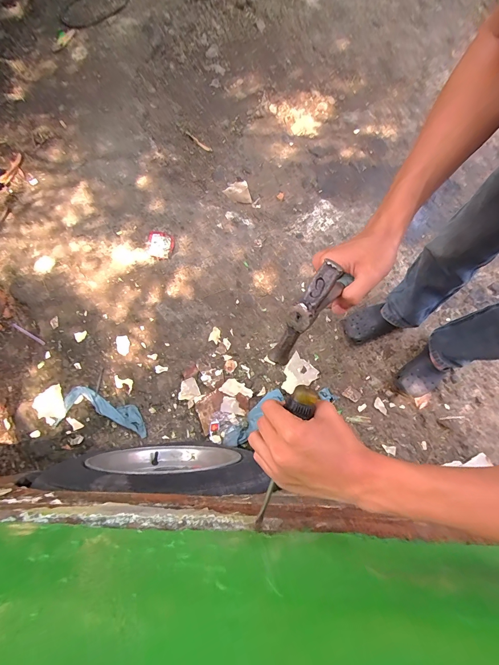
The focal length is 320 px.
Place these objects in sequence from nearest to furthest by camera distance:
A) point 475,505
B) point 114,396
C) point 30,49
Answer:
point 475,505
point 114,396
point 30,49

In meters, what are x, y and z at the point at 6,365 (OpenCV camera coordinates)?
(-0.829, 0.112, 1.087)

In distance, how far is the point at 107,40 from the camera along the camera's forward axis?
1304 mm

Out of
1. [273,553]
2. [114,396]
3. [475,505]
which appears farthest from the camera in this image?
[114,396]

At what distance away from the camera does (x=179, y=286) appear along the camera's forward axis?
109.6cm

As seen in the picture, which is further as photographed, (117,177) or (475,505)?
(117,177)

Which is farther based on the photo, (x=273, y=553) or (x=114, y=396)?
(x=114, y=396)

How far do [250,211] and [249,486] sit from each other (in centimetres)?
94.1

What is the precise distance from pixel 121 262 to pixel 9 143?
0.73 meters

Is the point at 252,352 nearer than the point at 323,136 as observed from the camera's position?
Yes

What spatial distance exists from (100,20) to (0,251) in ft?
3.35

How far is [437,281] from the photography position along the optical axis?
0.72 meters

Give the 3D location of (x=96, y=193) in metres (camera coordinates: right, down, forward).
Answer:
(-0.572, -0.519, 1.192)

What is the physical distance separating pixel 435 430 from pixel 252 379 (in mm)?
573

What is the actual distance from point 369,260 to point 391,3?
1662 mm

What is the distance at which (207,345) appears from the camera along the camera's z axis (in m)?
1.06

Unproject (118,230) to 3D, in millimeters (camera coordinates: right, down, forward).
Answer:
(-469, -365, 1144)

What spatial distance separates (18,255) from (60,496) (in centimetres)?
99.4

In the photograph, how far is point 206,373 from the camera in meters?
1.03

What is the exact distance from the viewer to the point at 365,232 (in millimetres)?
358

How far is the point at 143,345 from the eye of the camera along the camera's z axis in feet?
3.49

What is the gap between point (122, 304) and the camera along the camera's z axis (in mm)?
1089

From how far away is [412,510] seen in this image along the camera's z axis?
270 millimetres
